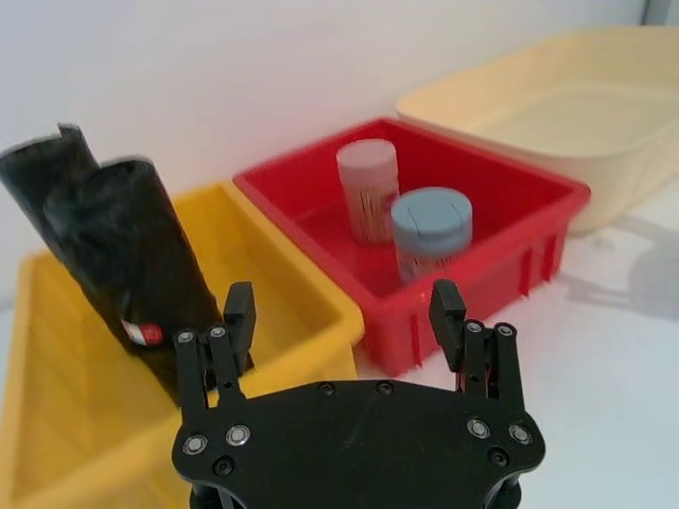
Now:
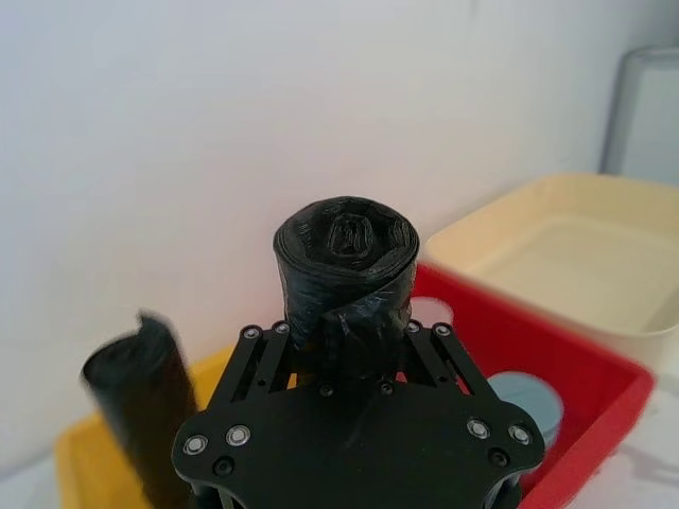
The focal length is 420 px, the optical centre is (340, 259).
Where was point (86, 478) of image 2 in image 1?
[50, 294]
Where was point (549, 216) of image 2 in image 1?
[554, 83]
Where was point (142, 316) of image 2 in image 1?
[61, 127]
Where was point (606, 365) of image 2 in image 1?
[545, 187]
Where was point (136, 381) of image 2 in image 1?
[32, 164]
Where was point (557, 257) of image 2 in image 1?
[552, 120]
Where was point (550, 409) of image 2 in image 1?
[458, 213]
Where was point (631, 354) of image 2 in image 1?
[581, 181]
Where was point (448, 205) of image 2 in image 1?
[435, 70]
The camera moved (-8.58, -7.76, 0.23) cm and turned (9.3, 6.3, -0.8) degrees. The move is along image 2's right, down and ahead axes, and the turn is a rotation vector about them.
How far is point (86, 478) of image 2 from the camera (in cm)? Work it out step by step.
Match in image 1: (50, 294)
Lens distortion: small
Corrected for the turn = (50, 294) rotated by (-9.3, -6.3, 0.8) degrees = (-35, 366)
Shift in x = -35 - 86 = -121 px
Pixels from centre = -35 - 340 = -375 px
Depth = (focal length * move right - pixels from centre * move ahead) / shift = (420 * (-8.58) - (-375) * 0.23) / (-121) = (-3603.6 - (-86.25)) / (-121) = -3517.35 / (-121) = 29.1 cm
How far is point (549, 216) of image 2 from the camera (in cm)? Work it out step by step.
Match in image 1: (554, 83)
Lens distortion: small
Corrected for the turn = (554, 83) rotated by (-9.3, -6.3, 0.8) degrees = (491, 167)
Shift in x = 491 - 549 = -58 px
Pixels from centre = 491 - 340 = 151 px
Depth = (focal length * move right - pixels from centre * move ahead) / shift = (420 * (-8.58) - 151 * 0.23) / (-58) = (-3603.6 - 34.73) / (-58) = -3638.33 / (-58) = 62.7 cm
